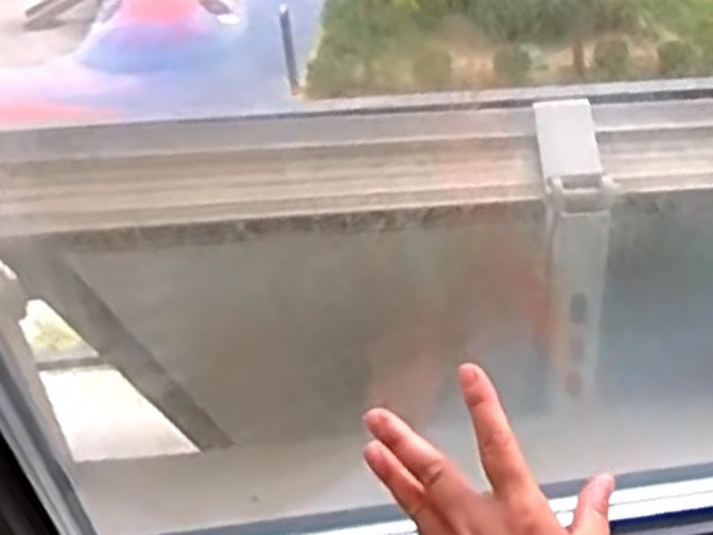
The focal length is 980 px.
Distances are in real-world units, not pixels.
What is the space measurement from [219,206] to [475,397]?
270mm

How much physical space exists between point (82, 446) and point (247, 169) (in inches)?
34.94

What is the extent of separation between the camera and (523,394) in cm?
85.2

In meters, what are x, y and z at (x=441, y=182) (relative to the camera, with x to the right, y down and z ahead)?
(0.062, -0.061, 0.716)

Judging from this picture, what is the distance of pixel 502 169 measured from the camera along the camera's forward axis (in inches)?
27.99

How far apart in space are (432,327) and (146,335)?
234mm

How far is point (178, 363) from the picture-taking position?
96.8cm

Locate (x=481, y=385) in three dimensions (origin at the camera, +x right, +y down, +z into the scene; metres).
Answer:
(0.064, 0.060, 0.505)

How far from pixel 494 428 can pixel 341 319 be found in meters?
0.373

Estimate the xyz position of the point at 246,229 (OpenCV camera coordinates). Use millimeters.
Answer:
(-67, -26, 716)

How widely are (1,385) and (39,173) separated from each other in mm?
209

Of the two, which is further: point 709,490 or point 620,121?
point 620,121

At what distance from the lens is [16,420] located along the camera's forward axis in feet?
1.880

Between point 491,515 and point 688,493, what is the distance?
0.722ft

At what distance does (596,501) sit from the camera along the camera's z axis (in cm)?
51.3

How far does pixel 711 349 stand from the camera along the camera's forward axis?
32.82 inches

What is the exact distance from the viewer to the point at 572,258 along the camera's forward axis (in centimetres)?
69.6

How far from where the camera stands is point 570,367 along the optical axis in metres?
0.738

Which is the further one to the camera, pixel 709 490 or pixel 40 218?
pixel 40 218

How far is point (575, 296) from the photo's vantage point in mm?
702
